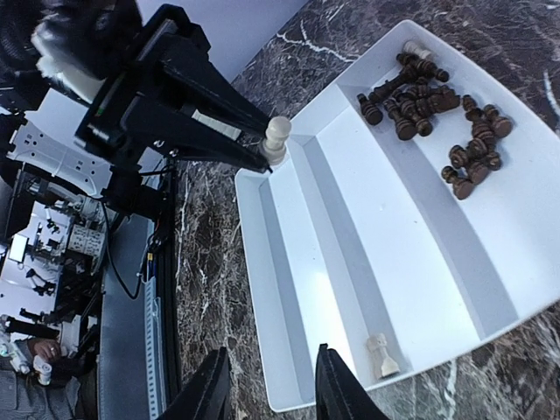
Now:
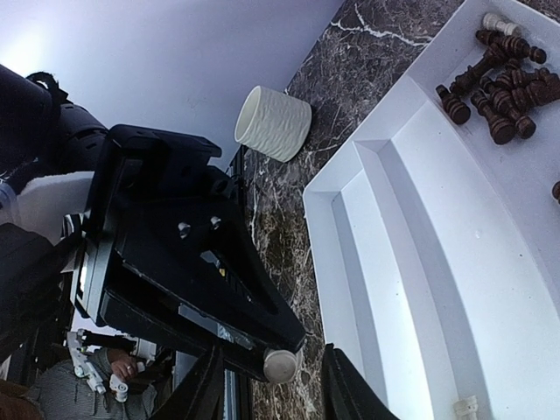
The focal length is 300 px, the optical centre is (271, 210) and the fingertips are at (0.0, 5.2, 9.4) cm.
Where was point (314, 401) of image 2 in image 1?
[241, 363]
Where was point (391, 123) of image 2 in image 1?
[317, 122]
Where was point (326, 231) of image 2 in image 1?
[254, 210]
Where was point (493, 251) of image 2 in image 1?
[393, 219]
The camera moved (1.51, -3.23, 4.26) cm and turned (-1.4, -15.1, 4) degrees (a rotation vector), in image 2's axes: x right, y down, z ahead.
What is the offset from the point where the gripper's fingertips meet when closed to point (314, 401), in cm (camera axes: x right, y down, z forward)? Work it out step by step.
In image 1: (241, 363)
Lens distortion: too large to triangulate
Depth by eye ≈ 25.6 cm
Right of the camera ≈ 4.2 cm
Down from the camera ≈ 19.0 cm
From the fingertips = (right, down, depth) − fingertips = (4.2, 19.0, 25.6) − (0.0, 5.2, 9.4) = (4.2, 13.8, 16.2) cm
Between the fingers? no
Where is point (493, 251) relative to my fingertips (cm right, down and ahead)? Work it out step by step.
In image 1: (393, 219)
Lens distortion: too large to triangulate
Depth by eye ≈ 15.0 cm
Right of the camera ≈ 13.7 cm
Down from the camera ≈ 2.5 cm
From the fingertips = (right, down, depth) − fingertips = (13.7, 2.5, 15.0) − (0.0, 5.2, 9.4) = (13.7, -2.7, 5.6) cm
Between the fingers? no
